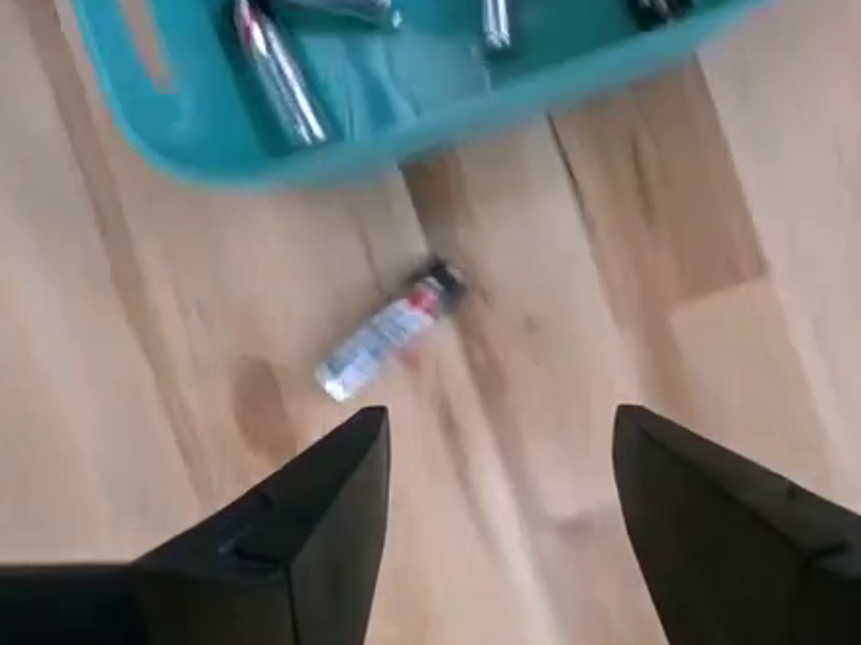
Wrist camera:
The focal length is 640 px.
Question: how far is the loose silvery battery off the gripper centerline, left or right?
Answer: 2.8 cm to the left

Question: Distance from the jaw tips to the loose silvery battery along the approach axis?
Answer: 8.1 cm

